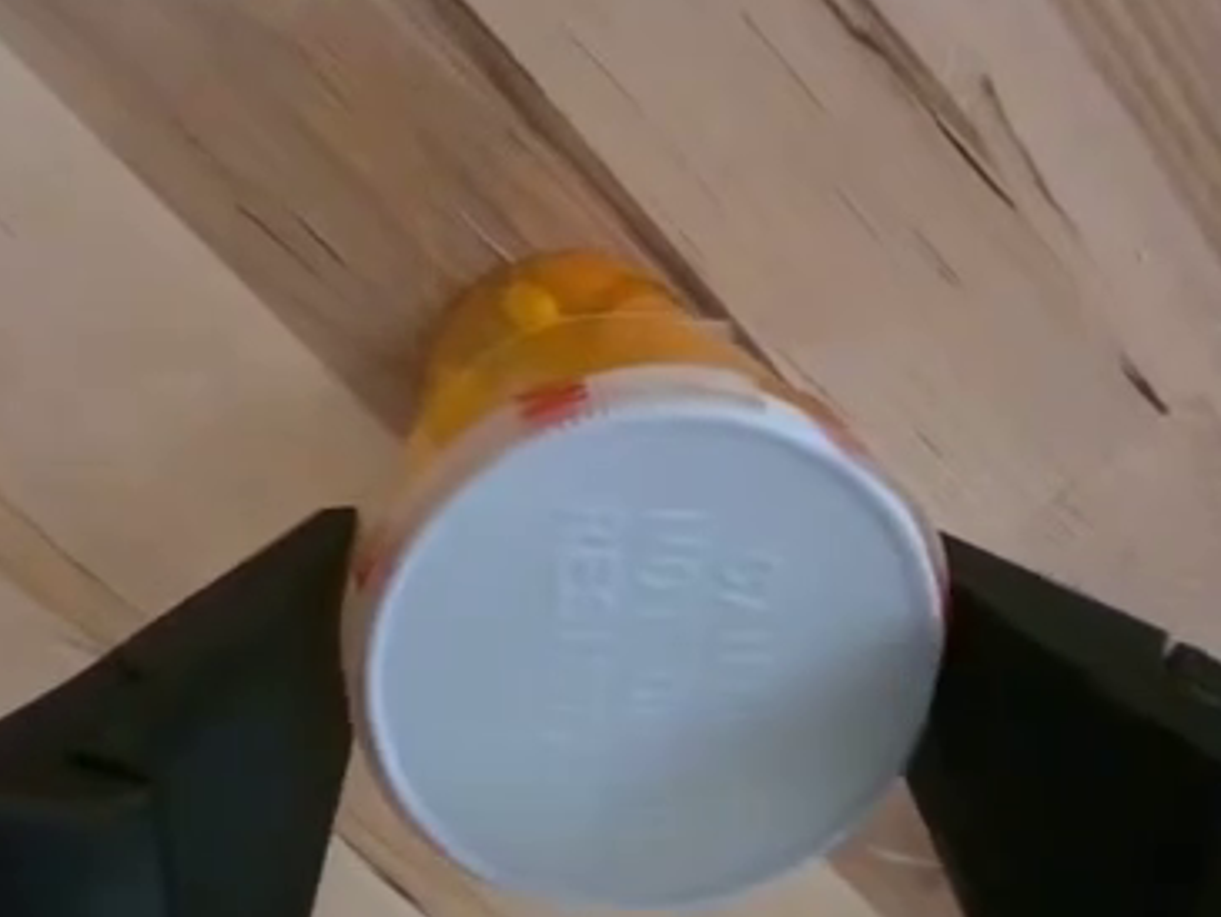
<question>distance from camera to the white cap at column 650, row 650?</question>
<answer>8.2 cm</answer>
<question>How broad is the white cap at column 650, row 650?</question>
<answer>4.4 cm</answer>
